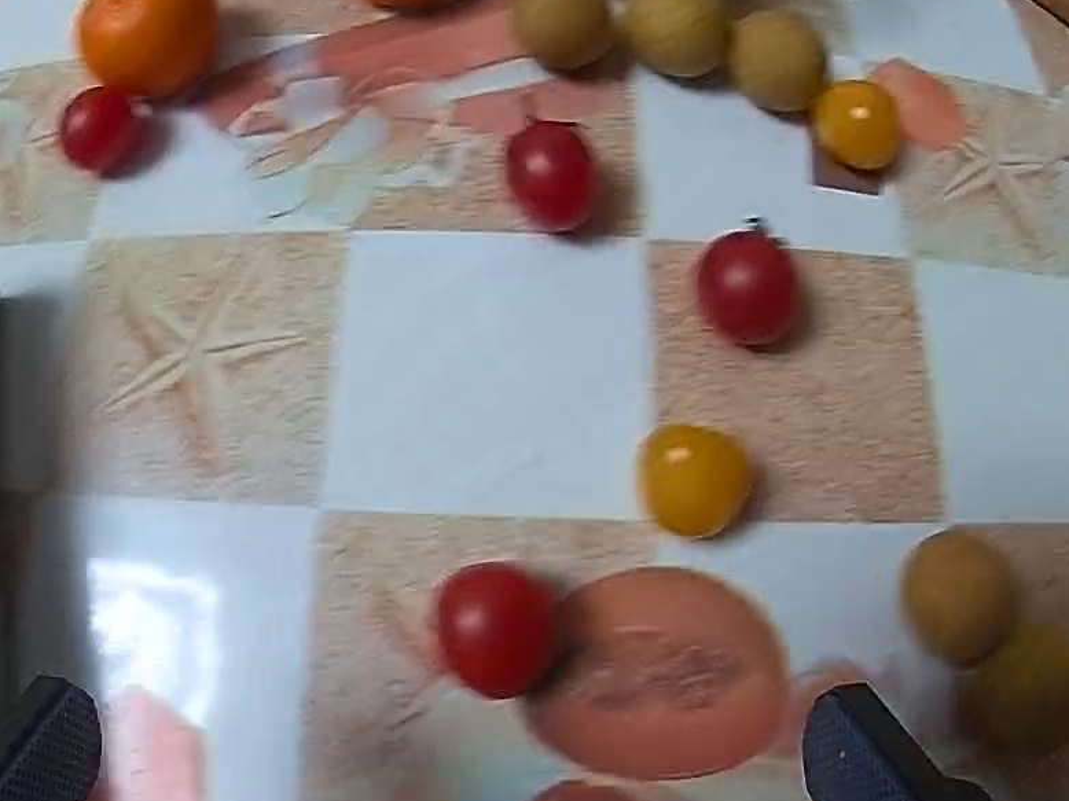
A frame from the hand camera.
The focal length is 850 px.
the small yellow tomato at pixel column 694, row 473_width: 0.020 m
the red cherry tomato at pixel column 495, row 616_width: 0.020 m
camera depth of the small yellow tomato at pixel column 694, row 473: 0.144 m
